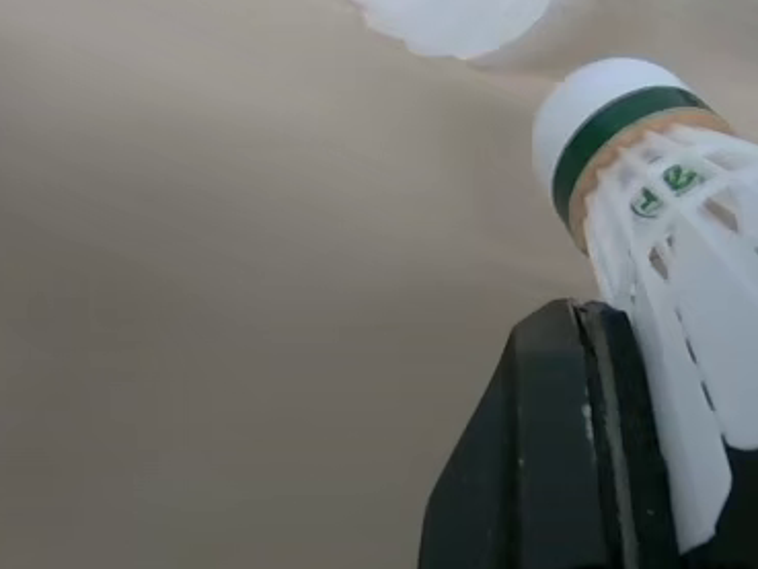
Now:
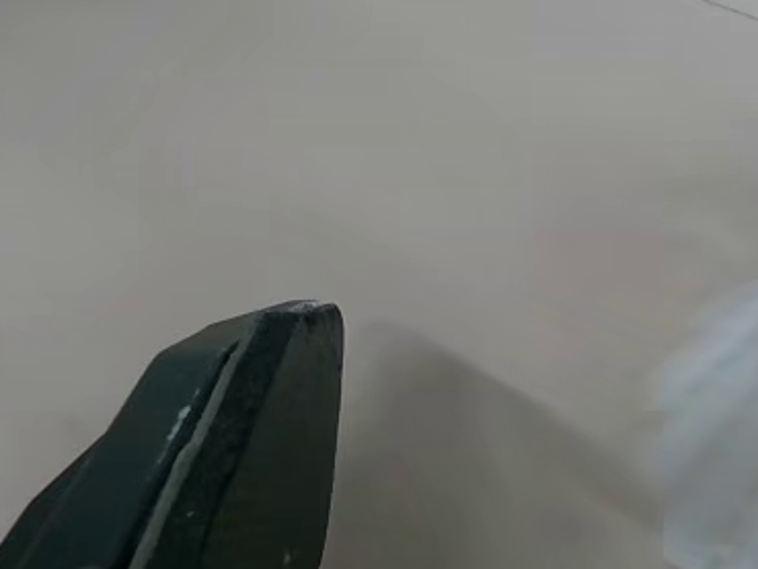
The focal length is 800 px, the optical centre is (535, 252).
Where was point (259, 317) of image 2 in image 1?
on the gripper
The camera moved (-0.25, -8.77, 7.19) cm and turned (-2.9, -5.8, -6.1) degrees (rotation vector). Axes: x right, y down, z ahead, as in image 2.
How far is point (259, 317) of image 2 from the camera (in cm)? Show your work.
In image 1: it moves with the camera, so can't triangulate
Depth: about 8.0 cm
